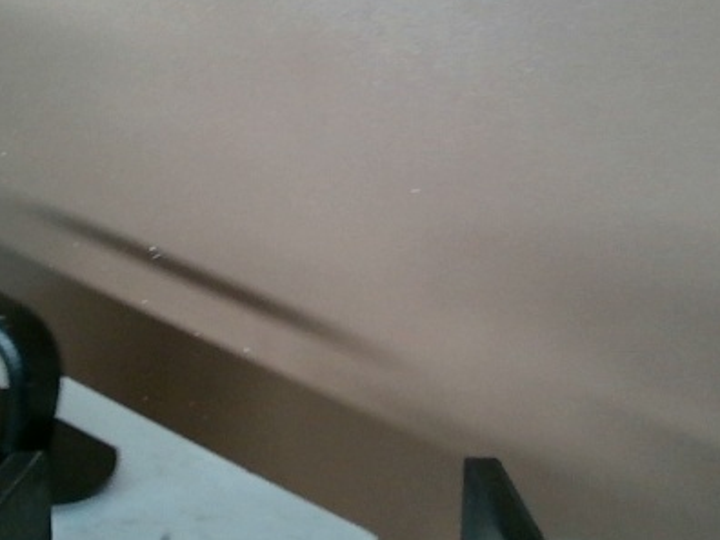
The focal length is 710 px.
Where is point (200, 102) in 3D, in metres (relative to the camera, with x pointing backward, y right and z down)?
(-0.296, -0.069, -0.072)

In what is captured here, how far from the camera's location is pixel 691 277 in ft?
0.839

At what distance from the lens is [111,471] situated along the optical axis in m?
0.168

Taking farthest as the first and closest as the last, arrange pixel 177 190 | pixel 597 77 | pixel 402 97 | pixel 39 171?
pixel 39 171
pixel 177 190
pixel 402 97
pixel 597 77

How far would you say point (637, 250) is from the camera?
0.259m

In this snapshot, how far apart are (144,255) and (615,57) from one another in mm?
213

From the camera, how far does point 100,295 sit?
331 mm

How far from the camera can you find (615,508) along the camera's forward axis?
280 mm

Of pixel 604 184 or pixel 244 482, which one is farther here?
pixel 604 184

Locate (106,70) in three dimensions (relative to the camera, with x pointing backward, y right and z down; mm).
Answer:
(-307, -115, -91)

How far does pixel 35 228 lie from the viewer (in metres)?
0.335

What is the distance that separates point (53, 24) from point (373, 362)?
0.213m

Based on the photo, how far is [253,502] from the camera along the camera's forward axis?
0.179 meters

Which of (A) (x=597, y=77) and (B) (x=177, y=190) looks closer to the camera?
(A) (x=597, y=77)

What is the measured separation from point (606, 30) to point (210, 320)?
7.88 inches

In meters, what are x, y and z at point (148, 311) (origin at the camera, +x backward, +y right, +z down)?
(-0.325, -0.099, 0.019)

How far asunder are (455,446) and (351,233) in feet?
0.314

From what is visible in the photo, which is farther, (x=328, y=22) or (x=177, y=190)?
(x=177, y=190)

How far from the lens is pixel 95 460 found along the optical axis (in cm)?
16.8

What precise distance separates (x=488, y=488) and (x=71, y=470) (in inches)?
3.75

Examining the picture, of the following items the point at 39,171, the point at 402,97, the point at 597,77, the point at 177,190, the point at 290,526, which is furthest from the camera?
the point at 39,171

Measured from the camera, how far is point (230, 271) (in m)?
0.308
